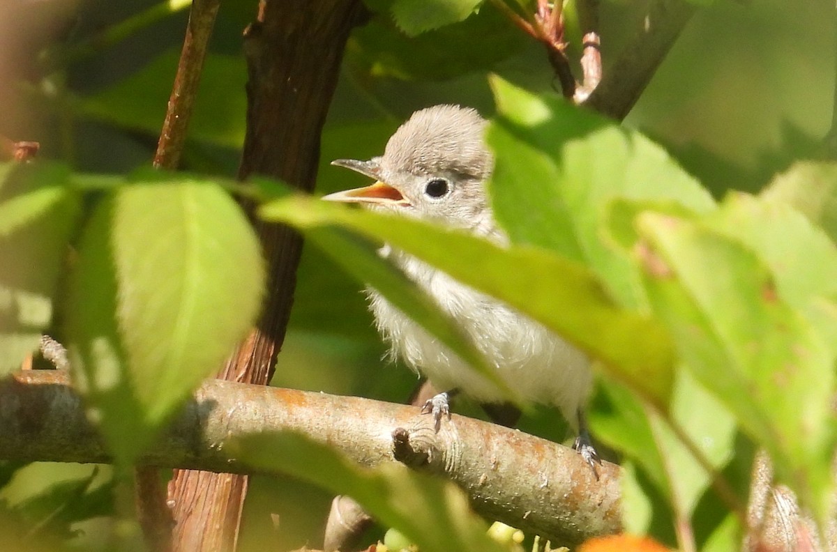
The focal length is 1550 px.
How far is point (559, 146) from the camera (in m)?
0.326
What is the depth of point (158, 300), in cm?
29.7
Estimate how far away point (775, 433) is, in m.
0.285
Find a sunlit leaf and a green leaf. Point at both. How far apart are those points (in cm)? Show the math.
Sunlit leaf: at (157, 301), depth: about 29.7 cm
Green leaf: at (518, 286), depth: about 28.1 cm
Difference in the image plane: about 6.8 cm
Depth difference = 29.7 - 28.1 = 1.6 cm
Total distance = sqrt(difference in the image plane^2 + depth difference^2) = sqrt(6.8^2 + 1.6^2) = 7.0 cm
